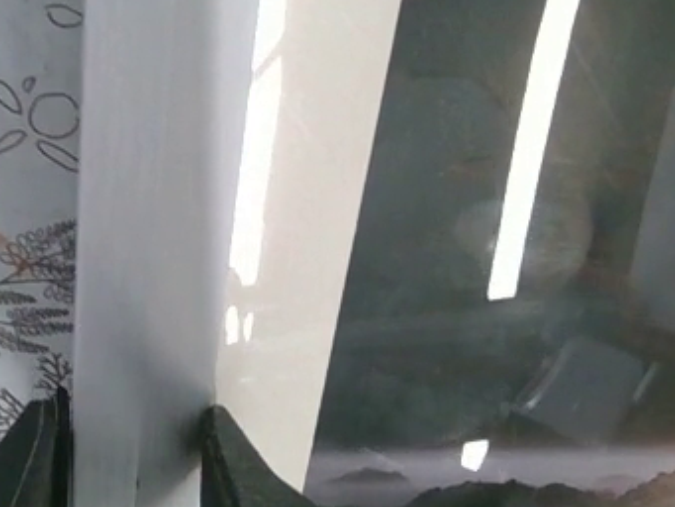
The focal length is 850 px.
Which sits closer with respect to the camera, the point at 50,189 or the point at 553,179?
the point at 50,189

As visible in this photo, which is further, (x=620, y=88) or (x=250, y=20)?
(x=620, y=88)

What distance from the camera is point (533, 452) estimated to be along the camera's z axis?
0.627 feet

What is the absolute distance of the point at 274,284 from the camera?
0.523ft

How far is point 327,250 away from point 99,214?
0.043 meters

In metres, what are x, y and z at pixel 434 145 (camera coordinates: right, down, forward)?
(0.015, -0.018, 0.154)

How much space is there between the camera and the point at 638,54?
155mm

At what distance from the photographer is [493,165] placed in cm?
15.8

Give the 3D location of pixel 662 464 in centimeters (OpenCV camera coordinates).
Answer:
(6.8, 4.6, 20.0)

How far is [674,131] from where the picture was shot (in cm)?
16.2

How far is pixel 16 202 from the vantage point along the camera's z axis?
139 millimetres

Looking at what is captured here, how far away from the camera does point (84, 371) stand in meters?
0.142

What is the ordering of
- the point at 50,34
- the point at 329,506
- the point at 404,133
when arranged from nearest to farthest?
the point at 50,34
the point at 404,133
the point at 329,506

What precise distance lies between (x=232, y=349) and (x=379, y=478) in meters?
0.047

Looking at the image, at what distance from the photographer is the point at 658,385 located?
0.619ft

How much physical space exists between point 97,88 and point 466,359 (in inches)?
3.56

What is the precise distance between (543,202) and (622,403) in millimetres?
52

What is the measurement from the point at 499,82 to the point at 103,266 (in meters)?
0.072

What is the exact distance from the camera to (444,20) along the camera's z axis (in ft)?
0.475

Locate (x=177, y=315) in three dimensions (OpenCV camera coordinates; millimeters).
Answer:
(-29, 11, 151)

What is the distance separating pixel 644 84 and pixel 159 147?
0.082 metres

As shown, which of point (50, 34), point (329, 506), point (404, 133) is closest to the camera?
point (50, 34)
